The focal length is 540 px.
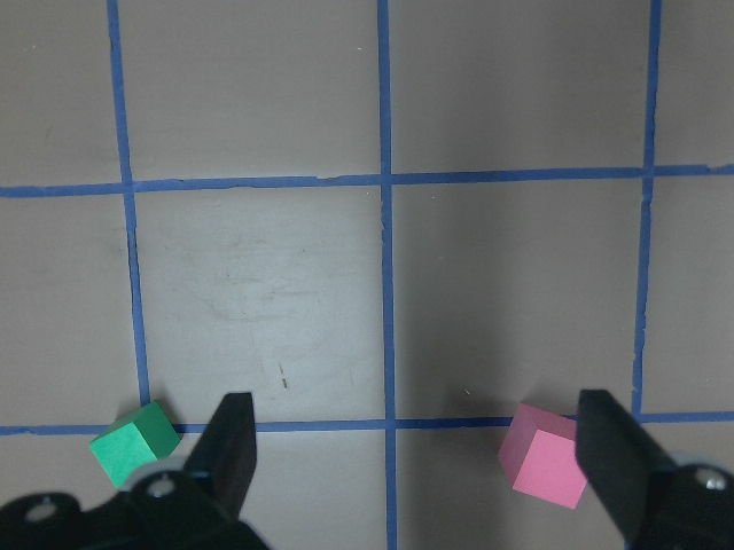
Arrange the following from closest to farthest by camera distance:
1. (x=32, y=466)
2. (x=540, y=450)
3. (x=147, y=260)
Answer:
(x=540, y=450)
(x=147, y=260)
(x=32, y=466)

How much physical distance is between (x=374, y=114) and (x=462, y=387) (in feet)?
0.890

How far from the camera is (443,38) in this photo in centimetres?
47.2

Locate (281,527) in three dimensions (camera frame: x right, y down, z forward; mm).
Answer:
(-96, 259, 544)

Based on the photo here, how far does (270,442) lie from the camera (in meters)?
0.530

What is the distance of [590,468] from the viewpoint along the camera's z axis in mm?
136

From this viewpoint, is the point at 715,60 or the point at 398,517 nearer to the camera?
the point at 715,60

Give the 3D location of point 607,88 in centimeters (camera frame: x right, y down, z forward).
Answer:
(20.6, -16.4, 47.7)

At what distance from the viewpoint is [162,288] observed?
508mm

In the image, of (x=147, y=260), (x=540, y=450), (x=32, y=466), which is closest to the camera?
(x=540, y=450)

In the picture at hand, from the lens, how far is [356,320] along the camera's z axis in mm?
511

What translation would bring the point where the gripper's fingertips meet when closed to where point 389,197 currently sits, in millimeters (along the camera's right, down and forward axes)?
(1, -108, 334)

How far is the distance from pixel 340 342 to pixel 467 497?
0.204m

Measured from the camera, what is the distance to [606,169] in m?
0.488

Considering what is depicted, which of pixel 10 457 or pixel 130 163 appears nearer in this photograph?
pixel 130 163

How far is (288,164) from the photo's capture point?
1.606ft

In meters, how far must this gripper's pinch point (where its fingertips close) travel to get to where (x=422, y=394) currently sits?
0.373

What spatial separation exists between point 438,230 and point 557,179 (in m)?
0.118

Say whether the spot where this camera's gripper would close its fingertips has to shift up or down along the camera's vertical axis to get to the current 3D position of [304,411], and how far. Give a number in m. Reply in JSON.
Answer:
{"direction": "down", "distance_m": 0.097}

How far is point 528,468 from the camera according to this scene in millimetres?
469

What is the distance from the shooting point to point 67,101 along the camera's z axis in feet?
1.583

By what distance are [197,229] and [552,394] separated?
37.3 cm

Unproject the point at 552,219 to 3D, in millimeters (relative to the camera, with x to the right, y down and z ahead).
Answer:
(162, -49, 495)

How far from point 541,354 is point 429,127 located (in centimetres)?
23.9

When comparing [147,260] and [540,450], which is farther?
[147,260]

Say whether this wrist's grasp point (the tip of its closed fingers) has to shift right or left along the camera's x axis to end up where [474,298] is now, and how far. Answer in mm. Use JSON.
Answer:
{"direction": "right", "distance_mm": 81}

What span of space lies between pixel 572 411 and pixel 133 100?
50.5 cm
